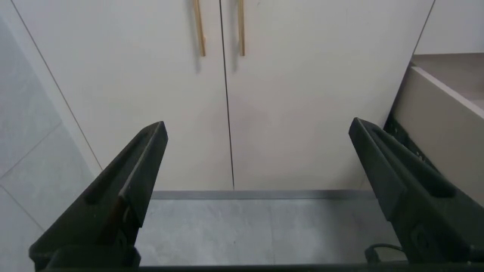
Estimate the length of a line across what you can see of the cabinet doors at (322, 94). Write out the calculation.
Physical size ≈ 38.8 cm
Edges: (228, 94), (395, 94)
Size in the image = 395 - 228 = 167 px
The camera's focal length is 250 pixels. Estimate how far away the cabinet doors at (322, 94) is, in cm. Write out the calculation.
Depth = focal length · physical size / size in the image = 250 · 38.8 / 167 = 58.1 cm
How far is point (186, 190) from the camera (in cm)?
83.4
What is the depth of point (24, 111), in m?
0.530
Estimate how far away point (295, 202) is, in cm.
87.2
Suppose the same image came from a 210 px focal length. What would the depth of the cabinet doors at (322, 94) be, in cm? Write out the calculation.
Depth = focal length · physical size / size in the image = 210 · 38.8 / 167 = 48.8 cm
